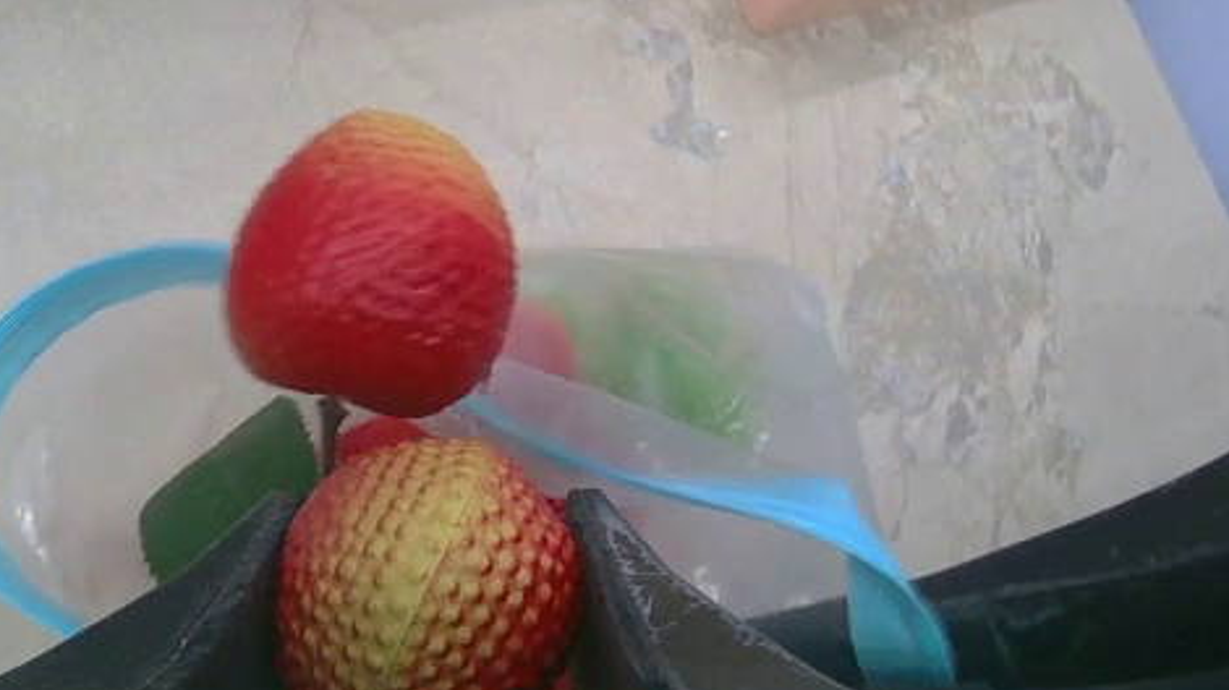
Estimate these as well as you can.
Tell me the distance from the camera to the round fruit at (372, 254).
0.129 m.
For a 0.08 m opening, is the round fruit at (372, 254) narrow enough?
Yep.
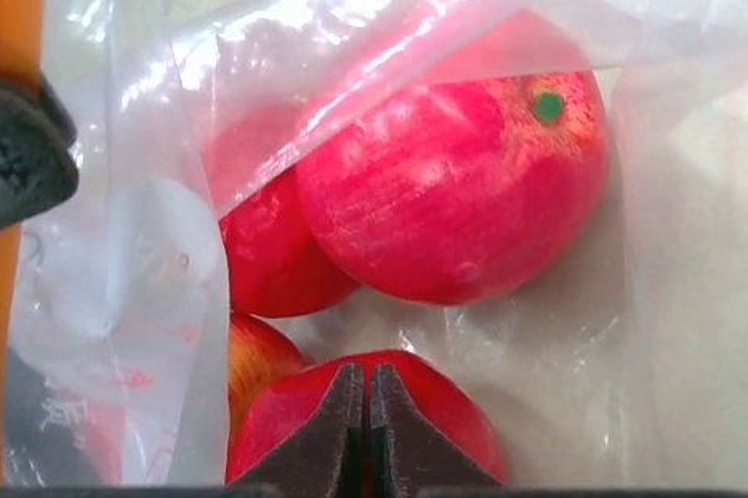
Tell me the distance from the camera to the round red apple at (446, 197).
0.148 m.
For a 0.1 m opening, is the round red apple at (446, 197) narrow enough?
Yep.
